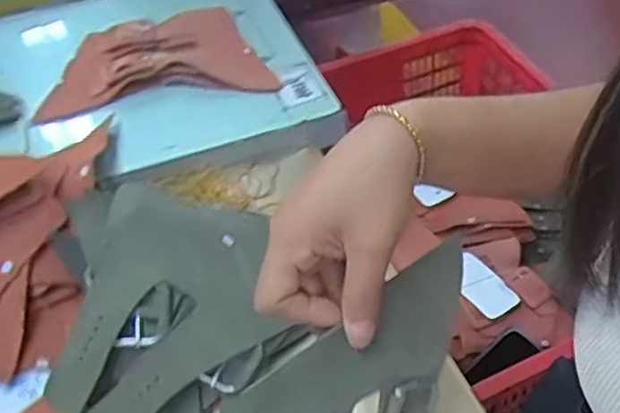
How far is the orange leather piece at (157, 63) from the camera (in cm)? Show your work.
Endpoints: (32, 116), (280, 81)
Physical span ≈ 26.0 cm
Apparent span = √((280 − 32)² + (116 − 81)²) = 250 px
Focal length ≈ 670 px
Depth = focal length × physical span / apparent span = 670 × 26.0 / 250 = 69.7 cm
